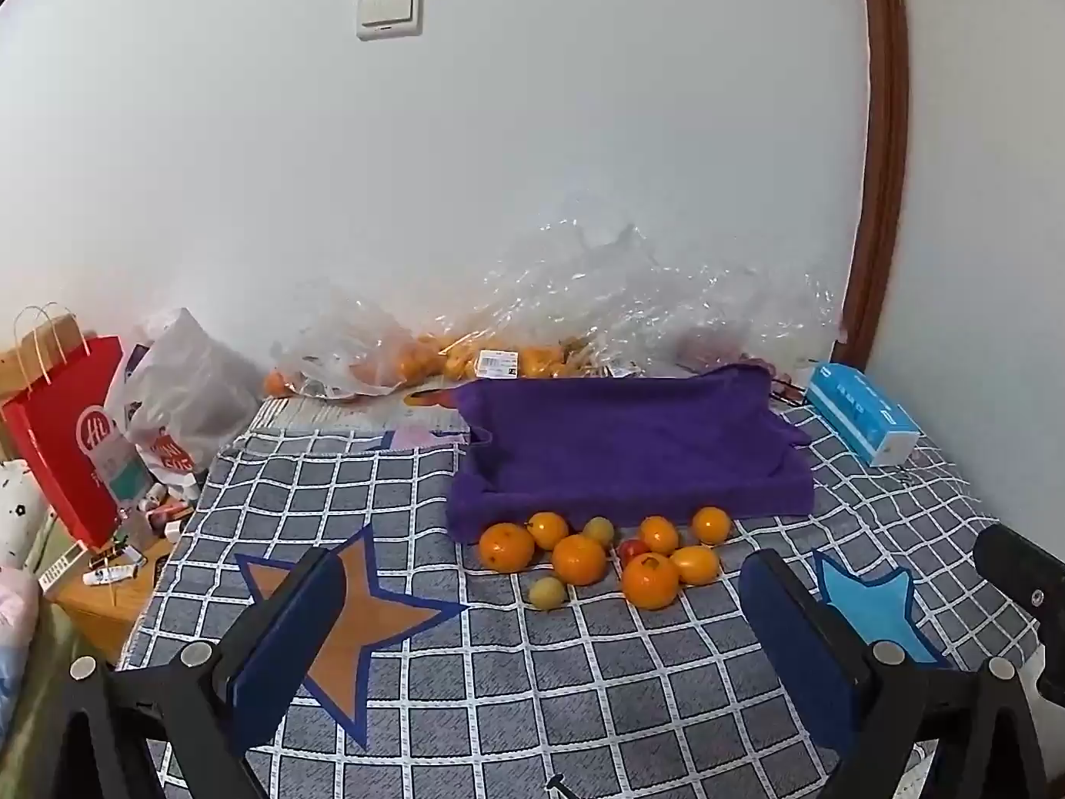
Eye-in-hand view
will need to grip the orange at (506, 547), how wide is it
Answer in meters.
~0.042 m
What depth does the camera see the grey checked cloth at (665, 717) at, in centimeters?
~24.7 cm
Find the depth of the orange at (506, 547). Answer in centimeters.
~34.7 cm
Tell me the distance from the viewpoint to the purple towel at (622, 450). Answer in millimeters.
~494 mm
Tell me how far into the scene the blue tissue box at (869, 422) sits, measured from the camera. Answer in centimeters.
~46.5 cm
